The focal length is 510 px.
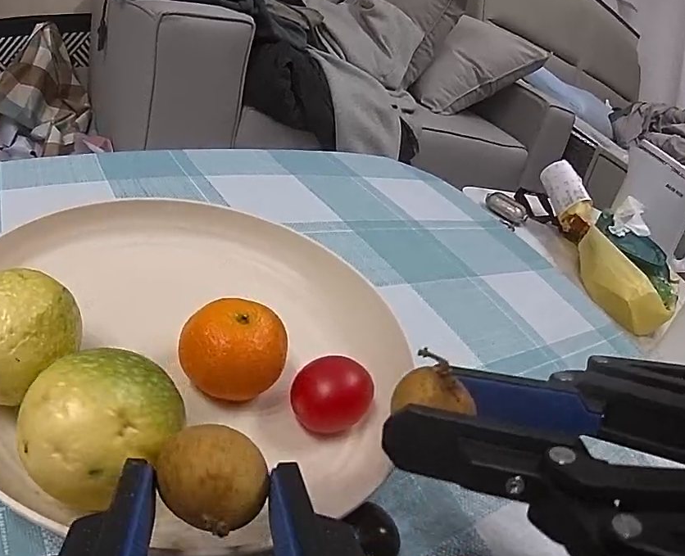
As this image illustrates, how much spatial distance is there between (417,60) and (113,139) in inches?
32.84

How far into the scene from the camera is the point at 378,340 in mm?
226

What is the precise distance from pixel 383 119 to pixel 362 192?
686mm

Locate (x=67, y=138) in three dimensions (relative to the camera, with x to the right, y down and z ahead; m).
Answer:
(-0.665, -0.375, 1.101)

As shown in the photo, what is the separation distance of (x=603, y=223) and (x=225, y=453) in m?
0.746

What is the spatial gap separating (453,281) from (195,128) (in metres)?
0.701

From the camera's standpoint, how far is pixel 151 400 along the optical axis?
4.94 inches

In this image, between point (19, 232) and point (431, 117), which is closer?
point (19, 232)

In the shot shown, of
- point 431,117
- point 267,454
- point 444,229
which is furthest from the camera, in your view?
point 431,117

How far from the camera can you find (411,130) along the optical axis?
3.759 feet

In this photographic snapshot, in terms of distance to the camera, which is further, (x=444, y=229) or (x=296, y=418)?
(x=444, y=229)

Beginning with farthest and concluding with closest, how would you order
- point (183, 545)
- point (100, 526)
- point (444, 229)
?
1. point (444, 229)
2. point (183, 545)
3. point (100, 526)

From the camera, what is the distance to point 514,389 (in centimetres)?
14.9

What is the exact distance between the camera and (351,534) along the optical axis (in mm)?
91

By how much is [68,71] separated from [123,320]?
135.0cm

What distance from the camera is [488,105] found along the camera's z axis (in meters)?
1.557

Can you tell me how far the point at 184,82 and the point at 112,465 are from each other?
0.830 m

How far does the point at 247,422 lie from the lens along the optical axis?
182mm

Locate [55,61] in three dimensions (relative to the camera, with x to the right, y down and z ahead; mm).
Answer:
(-745, -640, 1147)

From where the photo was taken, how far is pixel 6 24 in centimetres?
105.6

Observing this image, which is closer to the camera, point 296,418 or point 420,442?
point 420,442

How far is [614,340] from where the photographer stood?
356 millimetres

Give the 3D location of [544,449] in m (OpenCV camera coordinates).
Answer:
(0.052, 0.039, 0.113)
